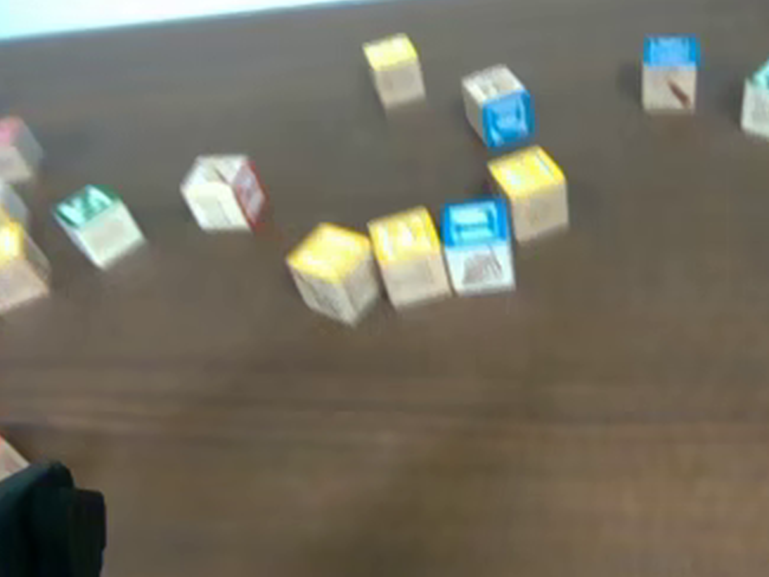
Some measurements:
Question: Let me know the depth of the block near column 330, row 263. Use inches. Leave out the unit.
Answer: 14.4

Question: Let me know the depth of the blue-faced cube near column 476, row 221. Use inches. Leave out the unit.
Answer: 14.6

Question: will need to grip the block near column 330, row 263, how wide is it
Use inches. Leave out the unit.
Answer: 1.8

Question: Give me a length estimate for the blue-faced cube near column 476, row 221. Use inches. Leave out the unit.
Answer: 1.7

Question: Would you mind estimating how wide the blue-faced cube near column 476, row 221 is? Use inches. Leave out the unit.
Answer: 1.2

